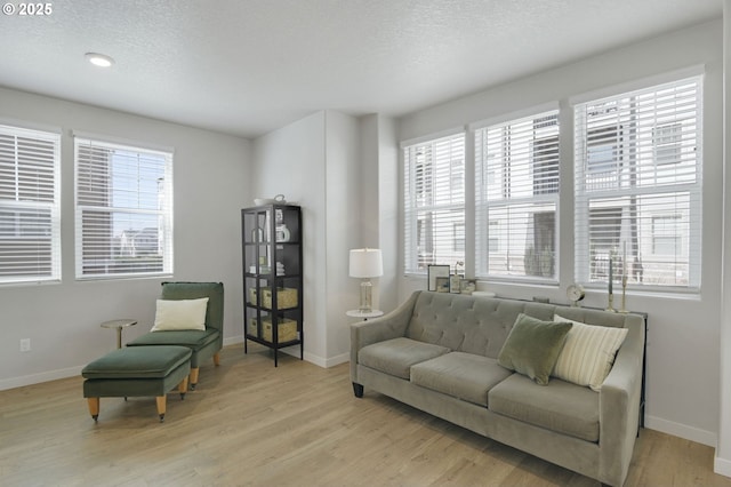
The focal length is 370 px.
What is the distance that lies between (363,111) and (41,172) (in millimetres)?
3336

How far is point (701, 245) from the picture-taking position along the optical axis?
2.48 metres

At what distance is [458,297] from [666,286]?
152 centimetres

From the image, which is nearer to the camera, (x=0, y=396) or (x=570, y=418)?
(x=570, y=418)

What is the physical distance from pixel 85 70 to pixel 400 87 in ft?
8.84

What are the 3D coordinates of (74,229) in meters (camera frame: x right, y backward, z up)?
(-3.01, -3.81, 0.15)

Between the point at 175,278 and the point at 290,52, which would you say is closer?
the point at 290,52

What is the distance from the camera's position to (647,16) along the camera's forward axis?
2.38 metres

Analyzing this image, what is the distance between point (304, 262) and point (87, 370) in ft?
7.32

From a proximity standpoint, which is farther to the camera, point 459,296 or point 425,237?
point 425,237

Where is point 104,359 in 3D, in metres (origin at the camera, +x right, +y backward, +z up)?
(-2.02, -2.85, -0.90)

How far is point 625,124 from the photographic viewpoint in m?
2.84

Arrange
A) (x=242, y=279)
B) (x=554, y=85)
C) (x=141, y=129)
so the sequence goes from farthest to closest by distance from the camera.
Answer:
(x=242, y=279) > (x=141, y=129) > (x=554, y=85)

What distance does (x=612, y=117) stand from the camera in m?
2.89

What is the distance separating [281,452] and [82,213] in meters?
3.30

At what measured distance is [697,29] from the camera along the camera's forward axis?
250 centimetres

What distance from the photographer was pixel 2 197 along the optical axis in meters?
3.45

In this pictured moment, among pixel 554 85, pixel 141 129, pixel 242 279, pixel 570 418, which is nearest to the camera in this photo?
pixel 570 418

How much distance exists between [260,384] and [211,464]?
128 cm

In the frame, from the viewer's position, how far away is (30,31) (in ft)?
8.07

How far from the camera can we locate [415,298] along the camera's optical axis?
373 centimetres

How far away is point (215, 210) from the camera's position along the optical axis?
4840 mm

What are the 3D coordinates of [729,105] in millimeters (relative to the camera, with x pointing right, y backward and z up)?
(2080, -2104, 787)
